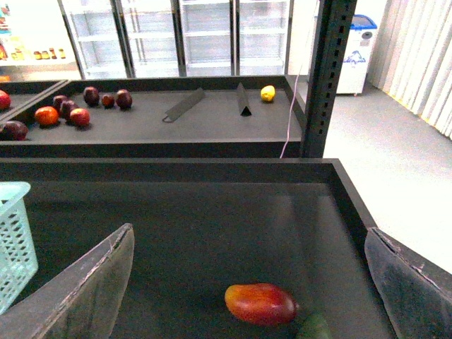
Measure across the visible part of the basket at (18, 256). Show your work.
Actual size ≈ 20.8 cm
Edges: (18, 182), (18, 294)
Size in pixels = 294 − 182 = 112 px
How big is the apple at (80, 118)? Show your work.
Actual size ≈ 7.5 cm
Edges: (80, 108), (80, 126)
Size in pixels = 126 − 108 = 18 px
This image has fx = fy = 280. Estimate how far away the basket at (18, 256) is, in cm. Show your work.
Distance = focal length × actual size ÷ size in pixels = 280 × 20.8 ÷ 112 = 52.0 cm
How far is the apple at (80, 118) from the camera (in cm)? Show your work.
Distance = focal length × actual size ÷ size in pixels = 280 × 7.5 ÷ 18 = 116.7 cm
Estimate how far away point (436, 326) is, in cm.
7.0
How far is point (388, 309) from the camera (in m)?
0.09
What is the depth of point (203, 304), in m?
0.50
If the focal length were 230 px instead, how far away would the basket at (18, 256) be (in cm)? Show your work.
Distance = focal length × actual size ÷ size in pixels = 230 × 20.8 ÷ 112 = 42.7 cm
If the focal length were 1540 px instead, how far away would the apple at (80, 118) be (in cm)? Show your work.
Distance = focal length × actual size ÷ size in pixels = 1540 × 7.5 ÷ 18 = 641.7 cm
